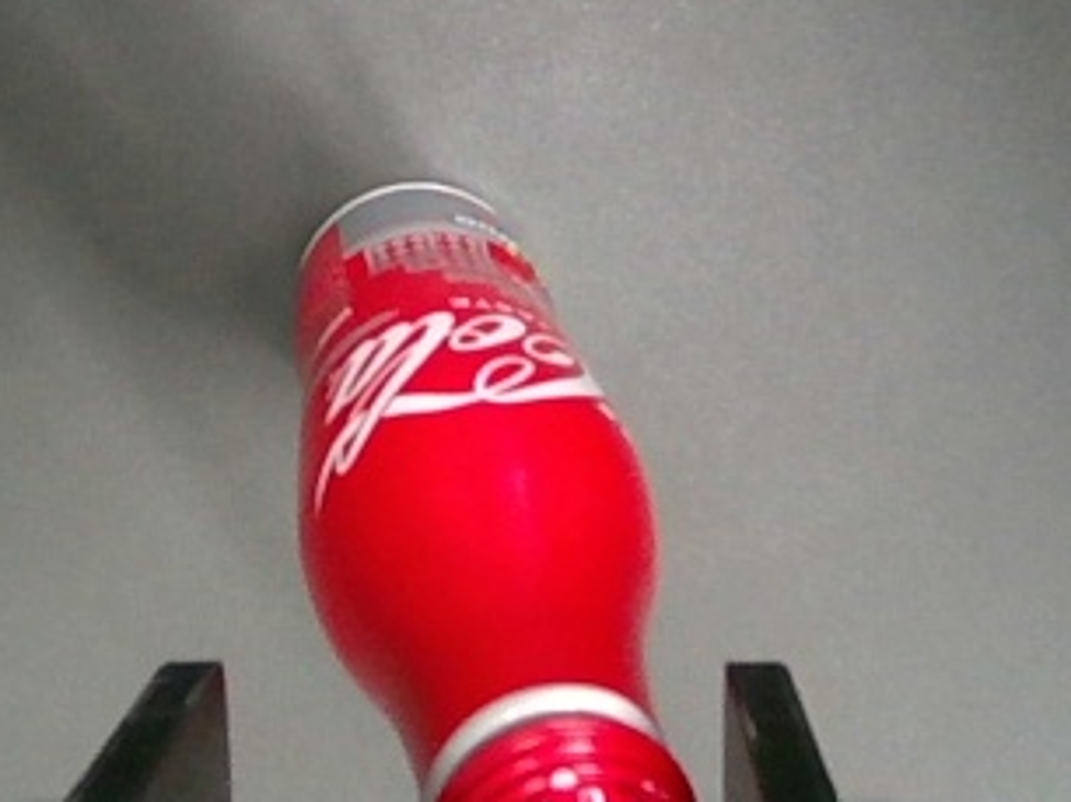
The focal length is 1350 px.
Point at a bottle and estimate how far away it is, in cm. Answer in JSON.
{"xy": [474, 499], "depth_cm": 17.5}
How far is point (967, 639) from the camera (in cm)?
35.6
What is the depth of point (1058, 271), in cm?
32.4
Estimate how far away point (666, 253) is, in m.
0.298
